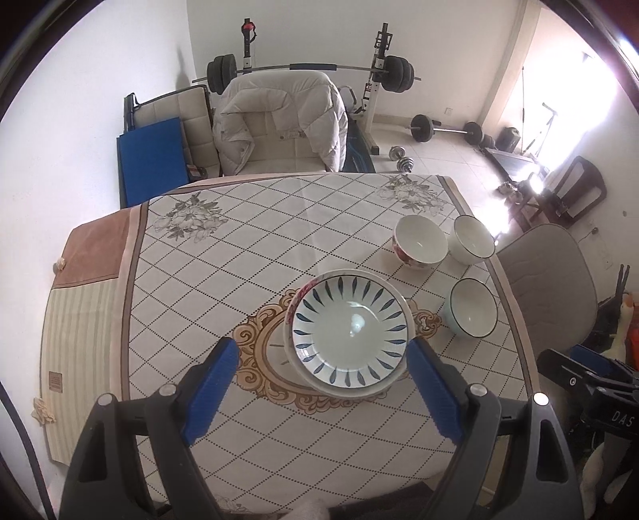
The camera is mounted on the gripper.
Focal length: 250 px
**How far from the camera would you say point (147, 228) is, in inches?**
17.4

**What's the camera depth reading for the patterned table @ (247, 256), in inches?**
16.7

